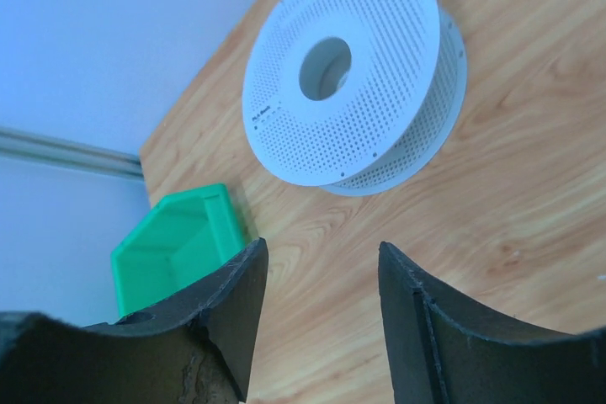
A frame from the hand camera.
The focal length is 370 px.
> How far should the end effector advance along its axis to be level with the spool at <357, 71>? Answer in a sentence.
Counting only the direction the gripper points, the spool at <357, 71> is ahead of the jaw tips by 17.6cm.
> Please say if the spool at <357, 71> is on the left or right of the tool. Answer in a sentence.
To line up with the spool at <357, 71>, the gripper must shift right.
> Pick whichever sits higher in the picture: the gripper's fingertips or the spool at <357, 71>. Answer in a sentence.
In the picture, the spool at <357, 71> appears higher than the gripper's fingertips.
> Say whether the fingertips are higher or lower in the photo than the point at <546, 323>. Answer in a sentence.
The fingertips are higher in the photo.
